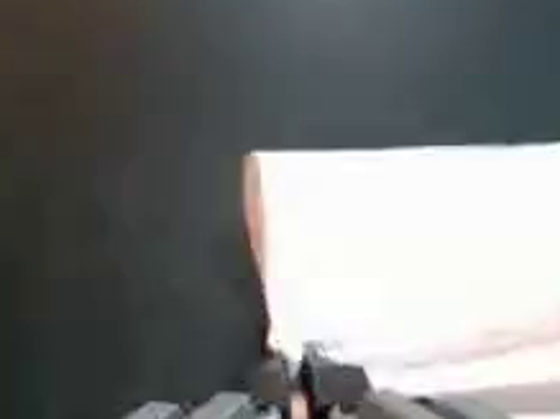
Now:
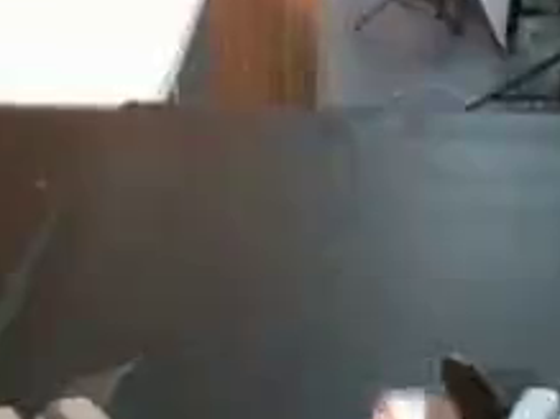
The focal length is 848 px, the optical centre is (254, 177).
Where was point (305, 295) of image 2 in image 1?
[144, 39]
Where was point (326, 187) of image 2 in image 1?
out of view
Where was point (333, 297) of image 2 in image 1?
[168, 38]
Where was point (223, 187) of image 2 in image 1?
out of view
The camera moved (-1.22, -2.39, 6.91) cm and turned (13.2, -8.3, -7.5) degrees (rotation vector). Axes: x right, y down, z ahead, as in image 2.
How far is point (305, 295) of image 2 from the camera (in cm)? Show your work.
Match in image 1: (144, 39)
Lens distortion: small
Without the rotation = (144, 39) rotated by (-13.2, 8.3, 7.5) degrees = (274, 231)
Parallax in y = 231 - 295 = -64 px
Pixels from centre = 231 - 177 = 54 px
Depth = (focal length × move down - pixels from centre × move ahead) / parallax = (848 × (-2.39) - 54 × 6.91) / (-64) = (-2026.72 - 373.14) / (-64) = -2399.86 / (-64) = 37.5 cm
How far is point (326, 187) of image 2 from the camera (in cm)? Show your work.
Match in image 1: out of view, so can't triangulate
Estimated depth ≈ 46.5 cm
